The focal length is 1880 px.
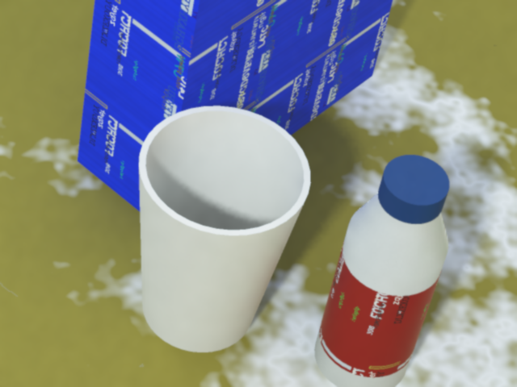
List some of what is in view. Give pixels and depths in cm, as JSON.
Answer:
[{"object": "cup", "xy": [216, 191], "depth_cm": 91.7}]

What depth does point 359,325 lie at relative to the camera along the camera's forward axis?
0.88 metres

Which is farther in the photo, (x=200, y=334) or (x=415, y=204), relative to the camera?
(x=200, y=334)

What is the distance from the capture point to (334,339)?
899 mm

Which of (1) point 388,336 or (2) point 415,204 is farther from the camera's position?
(1) point 388,336

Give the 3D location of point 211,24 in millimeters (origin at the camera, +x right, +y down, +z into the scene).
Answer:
(-22, -78, 869)

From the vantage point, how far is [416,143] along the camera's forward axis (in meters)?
1.03

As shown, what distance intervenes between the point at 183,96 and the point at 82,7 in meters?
0.20

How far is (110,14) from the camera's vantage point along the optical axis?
0.90 meters

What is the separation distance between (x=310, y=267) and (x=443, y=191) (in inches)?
5.92

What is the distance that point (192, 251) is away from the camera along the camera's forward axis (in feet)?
2.78

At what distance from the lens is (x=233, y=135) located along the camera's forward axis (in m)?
0.89

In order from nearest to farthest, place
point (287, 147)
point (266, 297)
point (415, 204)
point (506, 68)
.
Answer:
1. point (415, 204)
2. point (287, 147)
3. point (266, 297)
4. point (506, 68)

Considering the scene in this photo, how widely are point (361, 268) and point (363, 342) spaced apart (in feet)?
0.16

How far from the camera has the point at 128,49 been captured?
0.90 m

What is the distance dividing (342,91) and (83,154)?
15.6cm

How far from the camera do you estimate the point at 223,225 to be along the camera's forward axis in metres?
0.93

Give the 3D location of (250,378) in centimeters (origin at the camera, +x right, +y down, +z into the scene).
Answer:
(-0.4, 9.0, 91.3)
